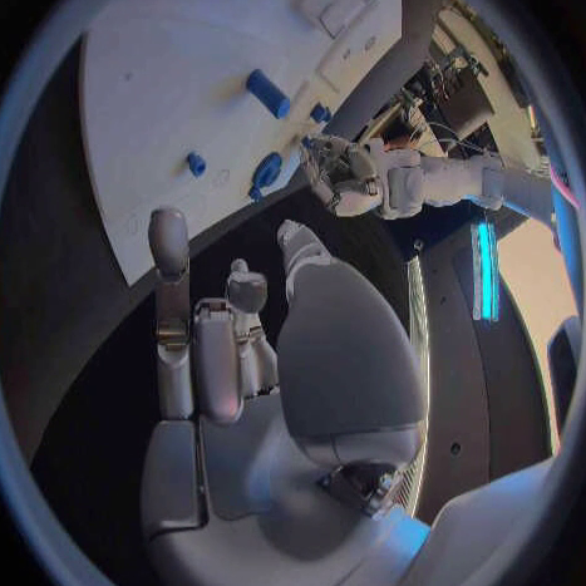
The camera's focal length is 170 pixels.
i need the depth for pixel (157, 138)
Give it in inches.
The distance from the camera to pixel (157, 138) is 2.8 in.
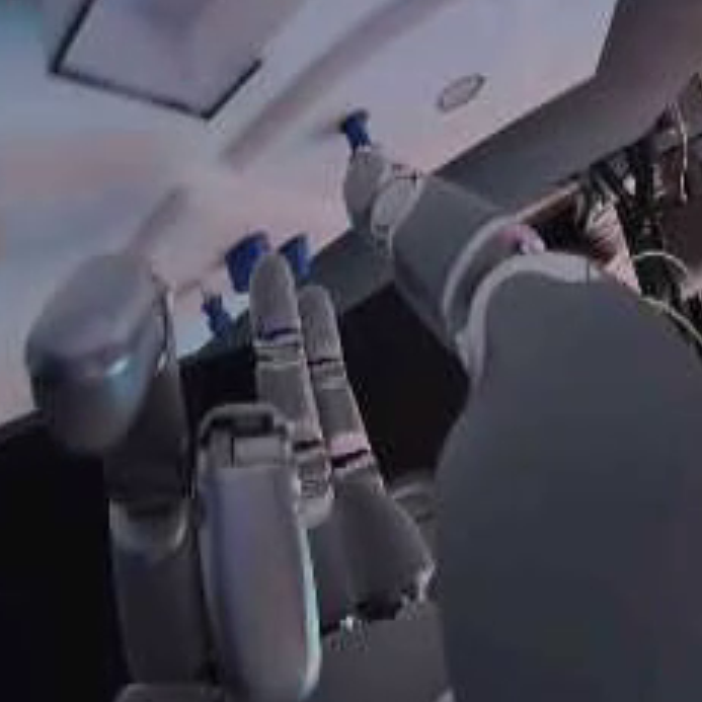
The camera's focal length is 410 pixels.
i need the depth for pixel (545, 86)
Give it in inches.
The distance from the camera to pixel (545, 86) is 7.9 in.
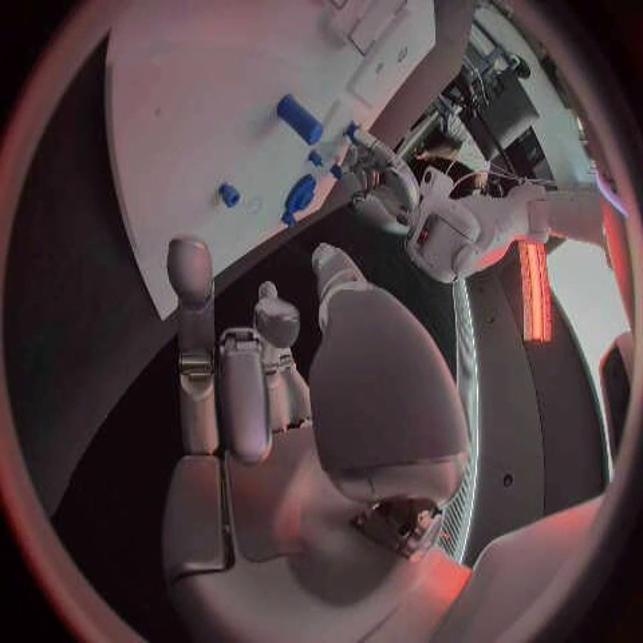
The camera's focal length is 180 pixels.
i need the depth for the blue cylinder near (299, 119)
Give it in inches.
The distance from the camera to the blue cylinder near (299, 119) is 3.9 in.
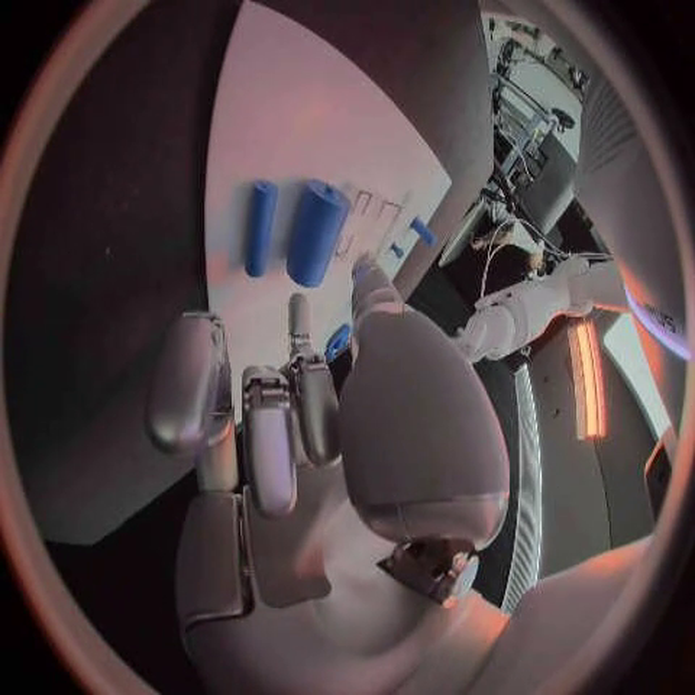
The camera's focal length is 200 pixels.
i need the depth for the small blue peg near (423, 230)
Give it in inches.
The distance from the camera to the small blue peg near (423, 230) is 10.2 in.
